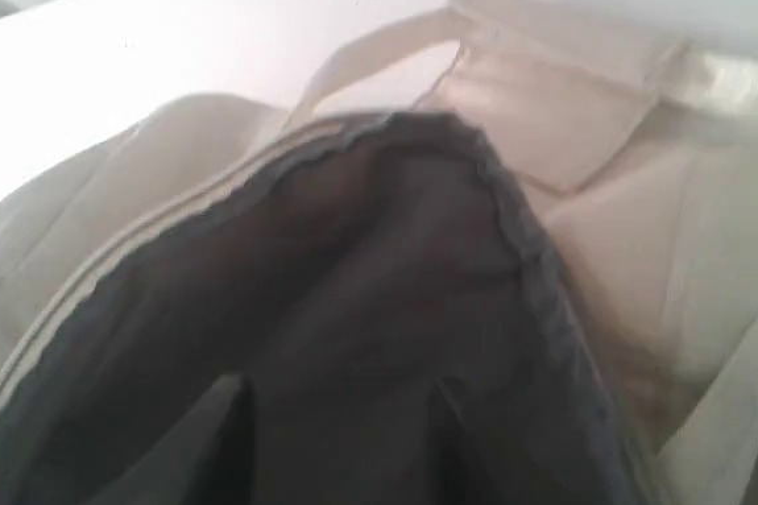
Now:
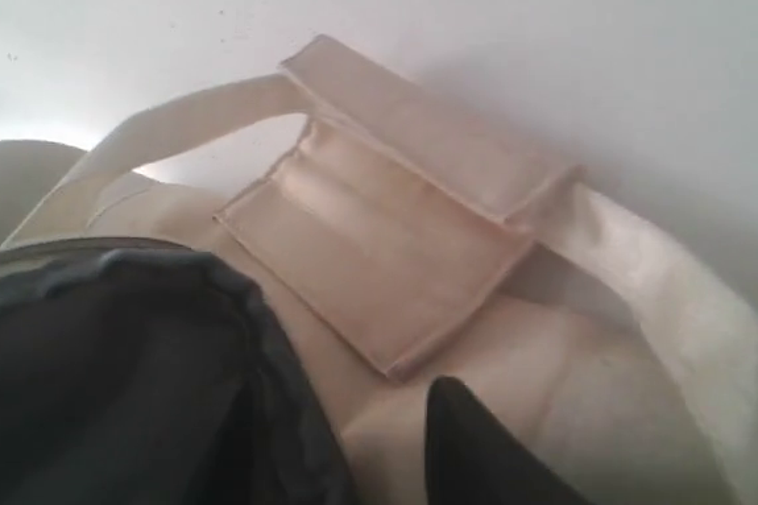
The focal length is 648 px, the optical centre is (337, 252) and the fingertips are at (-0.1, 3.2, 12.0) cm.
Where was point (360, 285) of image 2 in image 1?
[529, 143]
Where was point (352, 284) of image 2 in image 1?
[523, 143]
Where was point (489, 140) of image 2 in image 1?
[619, 31]
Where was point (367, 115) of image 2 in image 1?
[522, 26]
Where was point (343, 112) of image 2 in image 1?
[504, 25]
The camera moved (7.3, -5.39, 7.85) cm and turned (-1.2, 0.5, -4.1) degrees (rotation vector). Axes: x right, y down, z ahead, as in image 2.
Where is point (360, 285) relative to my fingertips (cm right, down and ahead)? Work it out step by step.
Same point in image 1: (529, 143)
Lens distortion: small
With the camera's turn undone = (529, 143) rotated by (1.2, -0.5, 4.1) degrees = (531, 143)
Shift in x = 531 - 360 = 171 px
Pixels from centre = 531 - 337 = 194 px
Depth = (focal length × move right - pixels from centre × move ahead) / shift = (648 × 7.3 - 194 × 7.85) / 171 = (4730.4 - 1522.9) / 171 = 3207.5 / 171 = 18.8 cm
Right of the camera = (x - centre x) × depth / focal length = (360 - 337) × 18.8 / 648 = 0.7 cm
Down from the camera = (y - centre y) × depth / focal length = (285 - 252) × 18.8 / 648 = 1.0 cm
Offset = (right, down, depth) - fingertips = (0.7, 1.0, 18.8) - (-0.1, 3.2, 12.0) = (0.8, -2.2, 6.8) cm
Between the fingers? no
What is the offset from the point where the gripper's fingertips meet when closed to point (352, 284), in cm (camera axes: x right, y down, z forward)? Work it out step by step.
Same point in image 1: (523, 143)
Lens distortion: small
With the camera's turn undone = (523, 143) rotated by (1.2, -0.5, 4.1) degrees = (525, 143)
Shift in x = 525 - 352 = 173 px
Pixels from centre = 525 - 337 = 188 px
Depth = (focal length × move right - pixels from centre × move ahead) / shift = (648 × 7.3 - 188 × 7.85) / 173 = (4730.4 - 1475.8) / 173 = 3254.6 / 173 = 18.8 cm
Right of the camera = (x - centre x) × depth / focal length = (352 - 337) × 18.8 / 648 = 0.4 cm
Down from the camera = (y - centre y) × depth / focal length = (284 - 252) × 18.8 / 648 = 0.9 cm
Offset = (right, down, depth) - fingertips = (0.4, 0.9, 18.8) - (-0.1, 3.2, 12.0) = (0.5, -2.3, 6.8) cm
Between the fingers? no
